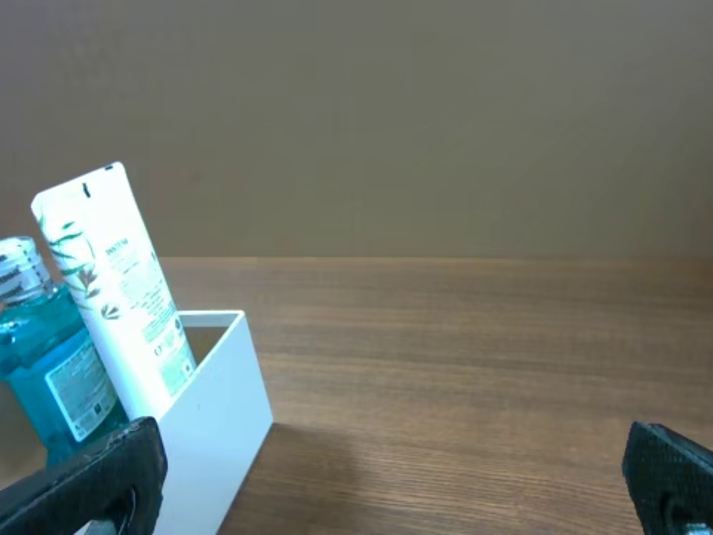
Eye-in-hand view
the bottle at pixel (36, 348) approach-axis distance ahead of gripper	17cm
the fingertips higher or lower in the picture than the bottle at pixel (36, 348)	Lower
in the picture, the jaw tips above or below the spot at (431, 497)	Above
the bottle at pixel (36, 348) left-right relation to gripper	Left
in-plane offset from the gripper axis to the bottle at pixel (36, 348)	Left 22cm and down 9cm
